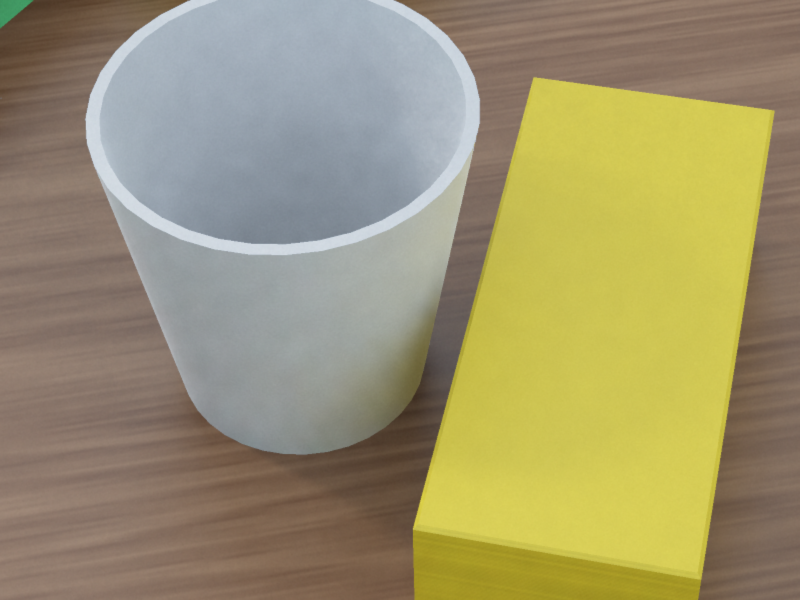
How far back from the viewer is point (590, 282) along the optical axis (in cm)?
48.9

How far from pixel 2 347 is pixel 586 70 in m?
0.183

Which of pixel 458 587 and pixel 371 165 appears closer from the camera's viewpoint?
pixel 458 587

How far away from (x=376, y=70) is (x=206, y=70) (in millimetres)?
40

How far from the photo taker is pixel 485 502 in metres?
0.448

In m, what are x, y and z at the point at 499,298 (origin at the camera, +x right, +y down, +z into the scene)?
(0.023, 0.000, 0.486)

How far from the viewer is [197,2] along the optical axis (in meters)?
0.494

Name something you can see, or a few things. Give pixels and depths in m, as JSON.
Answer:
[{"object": "cup", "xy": [289, 169], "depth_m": 0.530}]

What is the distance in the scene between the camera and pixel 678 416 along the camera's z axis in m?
0.463

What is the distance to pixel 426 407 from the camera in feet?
1.718

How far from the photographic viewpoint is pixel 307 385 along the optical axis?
1.599 ft

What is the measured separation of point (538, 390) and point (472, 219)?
0.106 meters

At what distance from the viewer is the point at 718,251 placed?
49.4cm

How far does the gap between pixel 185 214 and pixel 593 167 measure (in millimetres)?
100

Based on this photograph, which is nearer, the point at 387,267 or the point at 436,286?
the point at 387,267

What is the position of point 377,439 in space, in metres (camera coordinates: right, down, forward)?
(-0.005, 0.034, 0.518)

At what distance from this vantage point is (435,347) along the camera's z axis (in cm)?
53.6

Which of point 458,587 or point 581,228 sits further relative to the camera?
point 581,228
